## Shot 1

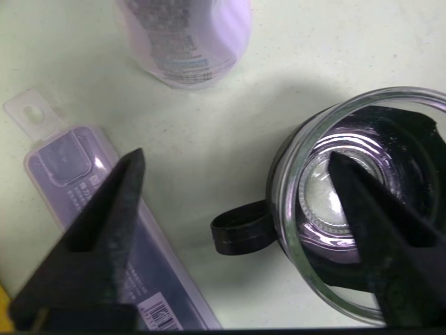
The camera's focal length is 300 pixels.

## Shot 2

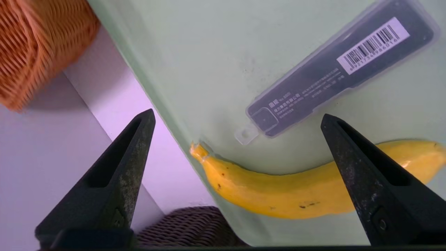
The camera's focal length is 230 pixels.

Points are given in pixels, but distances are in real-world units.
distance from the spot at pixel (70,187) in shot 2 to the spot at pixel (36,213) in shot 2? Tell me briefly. I'd say 4.5 centimeters.
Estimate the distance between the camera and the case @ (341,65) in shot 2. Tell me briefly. Its depth is about 14.1 centimeters.
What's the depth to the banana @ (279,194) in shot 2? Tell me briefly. Approximately 19.5 centimeters.
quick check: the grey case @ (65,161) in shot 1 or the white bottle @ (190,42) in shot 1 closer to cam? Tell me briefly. Looks like the white bottle.
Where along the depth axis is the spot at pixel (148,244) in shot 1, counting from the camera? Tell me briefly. Close to 12.9 centimeters.
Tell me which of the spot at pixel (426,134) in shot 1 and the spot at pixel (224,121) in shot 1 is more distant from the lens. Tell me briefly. The spot at pixel (224,121) in shot 1, it's more distant.
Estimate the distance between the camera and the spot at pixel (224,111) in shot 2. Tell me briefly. 22.3 centimeters from the camera.
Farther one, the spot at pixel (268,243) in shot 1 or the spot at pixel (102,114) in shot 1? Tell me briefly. It would be the spot at pixel (102,114) in shot 1.
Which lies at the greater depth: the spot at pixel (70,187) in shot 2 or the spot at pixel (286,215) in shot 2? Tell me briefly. Farther: the spot at pixel (70,187) in shot 2
